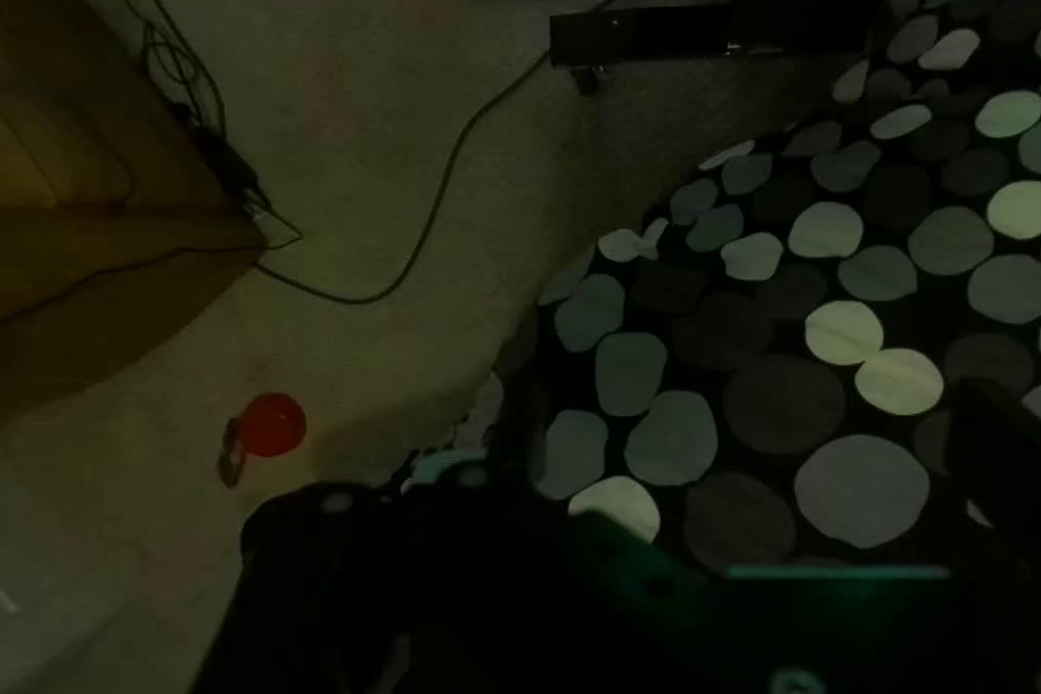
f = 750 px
depth of the red ball seen at <273, 419> (metres) = 1.44
the red ball seen at <273, 419> width (metres) = 0.14
